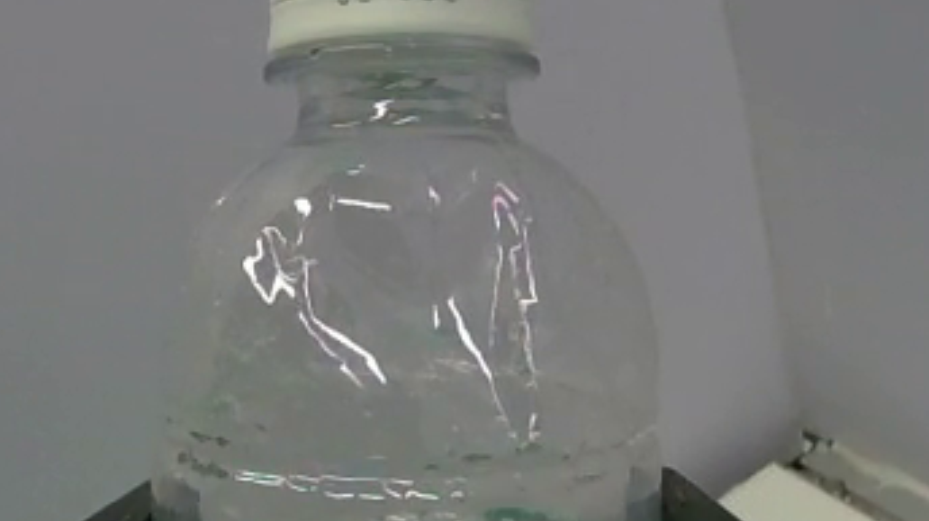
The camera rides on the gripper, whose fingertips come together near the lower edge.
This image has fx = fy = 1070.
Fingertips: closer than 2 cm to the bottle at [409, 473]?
nope
